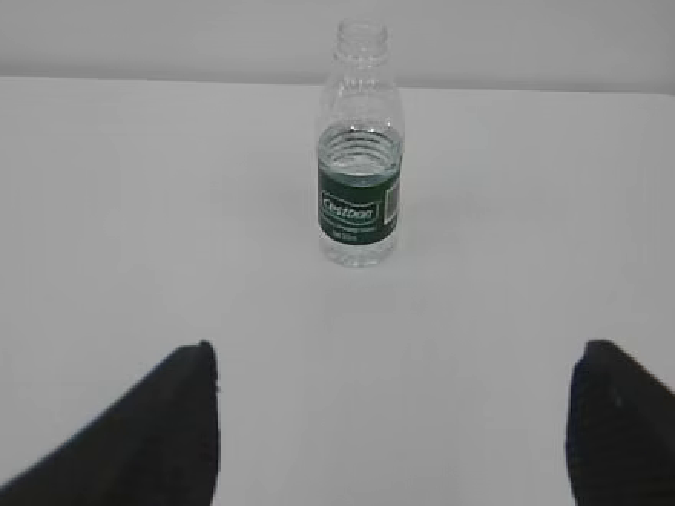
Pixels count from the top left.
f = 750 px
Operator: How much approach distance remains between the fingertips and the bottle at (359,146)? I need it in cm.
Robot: 35.7 cm
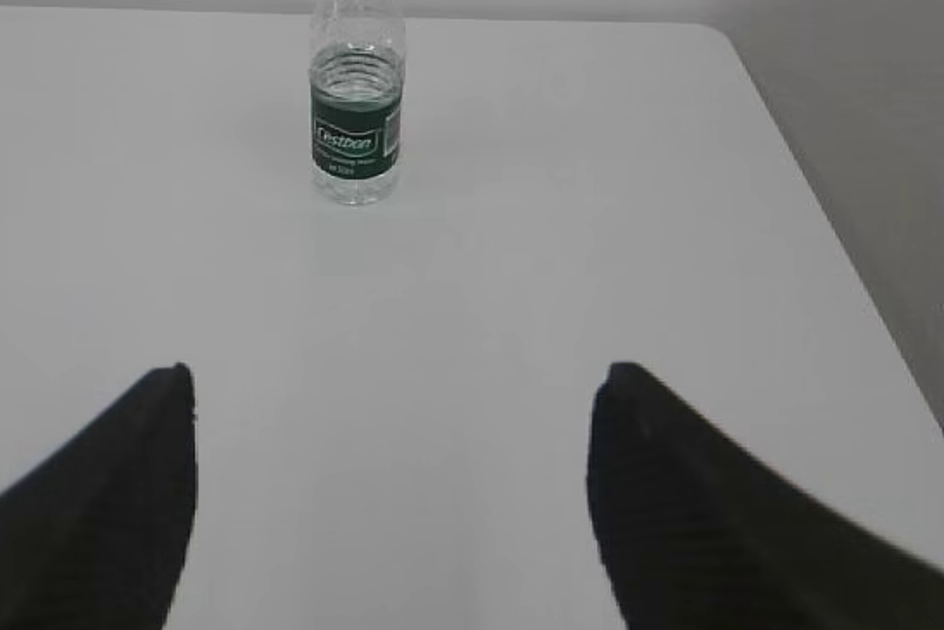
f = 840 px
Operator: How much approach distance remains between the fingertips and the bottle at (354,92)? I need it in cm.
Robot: 38.7 cm
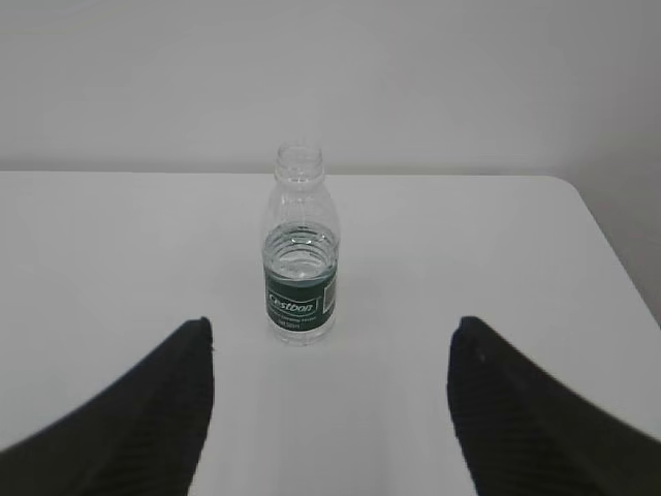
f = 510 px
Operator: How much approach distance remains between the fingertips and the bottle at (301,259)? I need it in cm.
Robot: 22.7 cm
